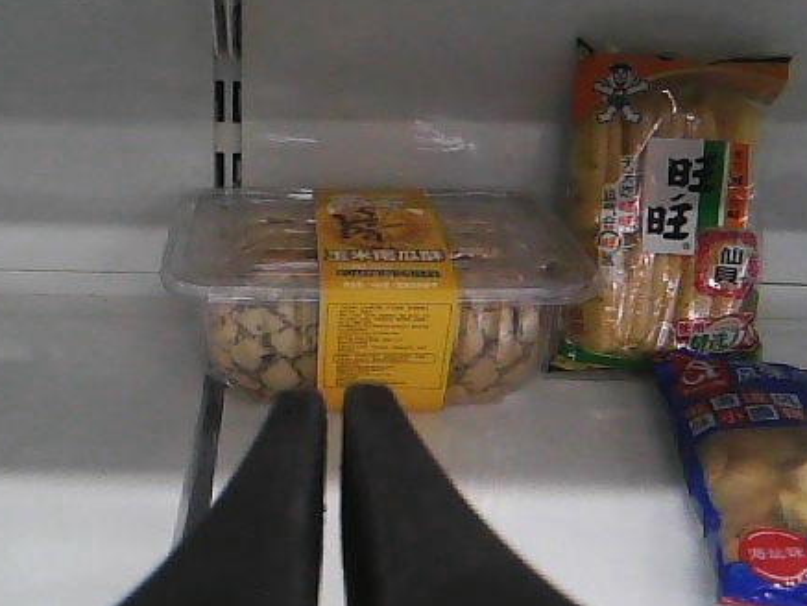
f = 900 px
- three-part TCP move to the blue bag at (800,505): 20.6 centimetres to the right, 18.4 centimetres down, 22.7 centimetres forward
